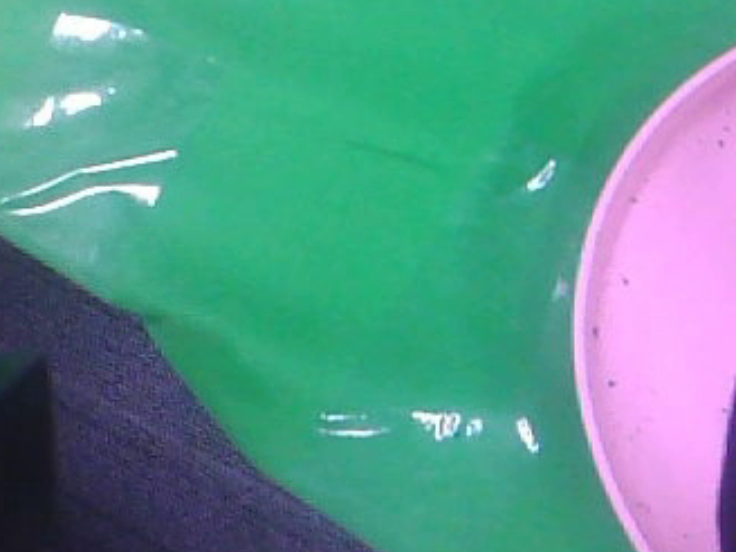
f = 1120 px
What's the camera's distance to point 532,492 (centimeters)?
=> 34.1 centimeters.
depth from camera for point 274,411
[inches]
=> 13.7 inches.
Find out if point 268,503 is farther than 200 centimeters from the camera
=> No.
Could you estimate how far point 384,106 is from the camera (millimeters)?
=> 362 millimeters.
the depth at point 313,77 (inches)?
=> 14.3 inches.
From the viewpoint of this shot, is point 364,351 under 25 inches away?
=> Yes.
